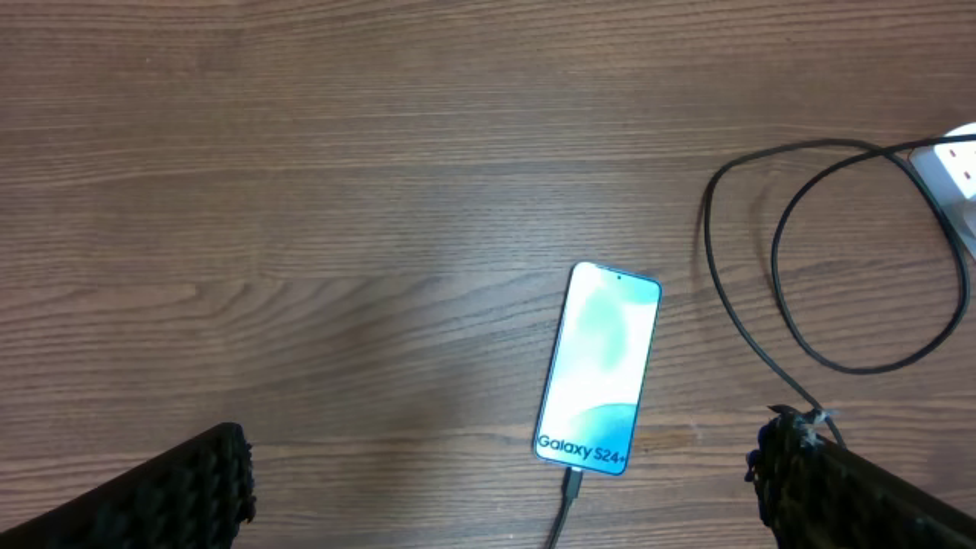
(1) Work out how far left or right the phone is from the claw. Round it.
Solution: 3 in to the right
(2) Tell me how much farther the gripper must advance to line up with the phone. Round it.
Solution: 9 in
